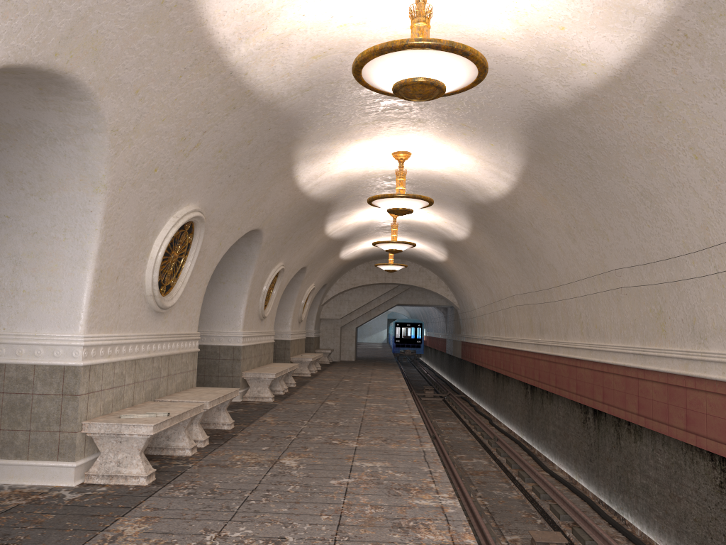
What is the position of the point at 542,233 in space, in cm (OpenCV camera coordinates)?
(284, -62, 998)

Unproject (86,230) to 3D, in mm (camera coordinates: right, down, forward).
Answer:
(-2275, -348, 5180)

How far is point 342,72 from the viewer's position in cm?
631

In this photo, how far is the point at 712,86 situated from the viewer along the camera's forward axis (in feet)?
14.8

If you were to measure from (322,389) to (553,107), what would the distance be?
8789 mm

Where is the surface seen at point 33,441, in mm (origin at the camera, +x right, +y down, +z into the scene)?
(-2709, 1385, 5171)

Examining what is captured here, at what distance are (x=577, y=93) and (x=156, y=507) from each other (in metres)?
5.05

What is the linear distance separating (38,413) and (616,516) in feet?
23.1

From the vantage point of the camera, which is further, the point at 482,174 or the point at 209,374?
the point at 209,374

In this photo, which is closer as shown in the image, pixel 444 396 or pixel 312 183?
pixel 312 183

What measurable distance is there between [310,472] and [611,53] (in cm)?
445

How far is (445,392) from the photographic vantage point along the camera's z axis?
2324 centimetres

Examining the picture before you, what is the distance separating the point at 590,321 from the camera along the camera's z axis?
9269 mm

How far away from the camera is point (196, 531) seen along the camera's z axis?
13.5 feet

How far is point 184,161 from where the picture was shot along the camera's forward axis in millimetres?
6021

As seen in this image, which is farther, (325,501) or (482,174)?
(482,174)

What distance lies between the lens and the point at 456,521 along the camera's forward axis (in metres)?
4.48

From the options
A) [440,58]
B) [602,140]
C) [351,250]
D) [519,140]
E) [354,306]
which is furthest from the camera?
[354,306]

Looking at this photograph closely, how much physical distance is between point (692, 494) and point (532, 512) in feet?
9.18

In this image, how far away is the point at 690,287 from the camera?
6.18m

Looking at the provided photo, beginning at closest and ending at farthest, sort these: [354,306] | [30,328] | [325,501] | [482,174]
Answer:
[325,501]
[30,328]
[482,174]
[354,306]

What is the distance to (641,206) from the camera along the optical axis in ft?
21.4

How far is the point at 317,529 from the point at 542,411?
9.12 meters
